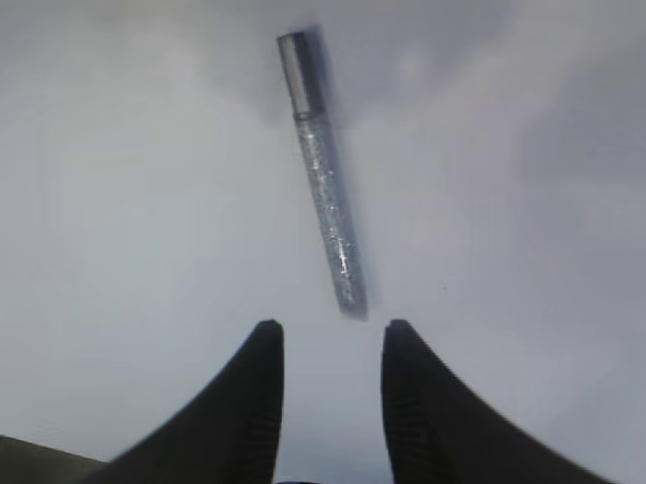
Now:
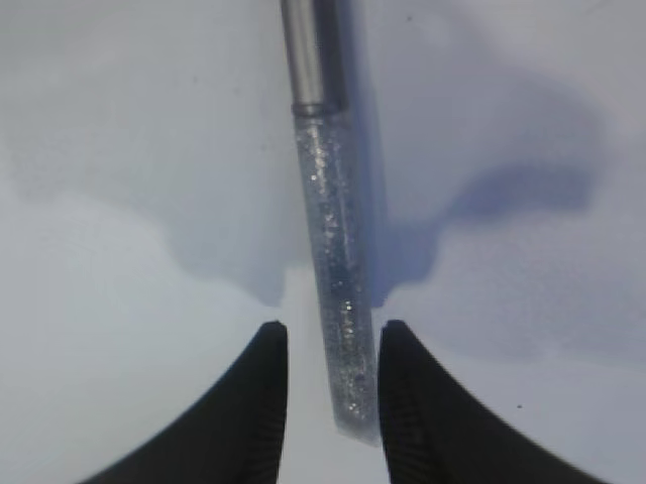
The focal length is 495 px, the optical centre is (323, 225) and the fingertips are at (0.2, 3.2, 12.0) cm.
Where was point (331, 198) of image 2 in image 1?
[320, 165]
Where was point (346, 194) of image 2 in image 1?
[329, 162]
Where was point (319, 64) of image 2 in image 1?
[304, 87]
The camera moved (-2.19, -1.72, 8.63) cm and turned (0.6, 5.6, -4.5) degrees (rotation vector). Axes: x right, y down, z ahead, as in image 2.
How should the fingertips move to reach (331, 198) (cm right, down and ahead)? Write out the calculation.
Match in image 1: (320, 165)
Lens distortion: small
With the camera's turn undone = (320, 165) rotated by (-0.6, -5.6, 4.5) degrees = (276, 168)
Shift in x = 276 - 331 = -55 px
Pixels from centre = 276 - 323 = -47 px
Depth = (focal length * move right - pixels from centre * move ahead) / shift = (495 * (-2.19) - (-47) * 8.63) / (-55) = (-1084.05 - (-405.61)) / (-55) = -678.44 / (-55) = 12.3 cm
Right of the camera = (x - centre x) * depth / focal length = (331 - 323) * 12.3 / 495 = 0.2 cm
Down from the camera = (y - centre y) * depth / focal length = (198 - 225) * 12.3 / 495 = -0.7 cm
Offset = (right, down, depth) - fingertips = (0.2, -0.7, 12.3) - (0.2, 3.2, 12.0) = (0.0, -3.9, 0.3) cm
Between the fingers? no
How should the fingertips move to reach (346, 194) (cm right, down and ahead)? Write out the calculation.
Match in image 1: (329, 162)
Lens distortion: small
With the camera's turn undone = (329, 162) rotated by (-0.6, -5.6, 4.5) degrees = (285, 166)
Shift in x = 285 - 346 = -61 px
Pixels from centre = 285 - 323 = -38 px
Depth = (focal length * move right - pixels from centre * move ahead) / shift = (495 * (-2.19) - (-38) * 8.63) / (-61) = (-1084.05 - (-327.94)) / (-61) = -756.11 / (-61) = 12.4 cm
Right of the camera = (x - centre x) * depth / focal length = (346 - 323) * 12.4 / 495 = 0.6 cm
Down from the camera = (y - centre y) * depth / focal length = (194 - 225) * 12.4 / 495 = -0.8 cm
Offset = (right, down, depth) - fingertips = (0.6, -0.8, 12.4) - (0.2, 3.2, 12.0) = (0.4, -4.0, 0.4) cm
Between the fingers? no
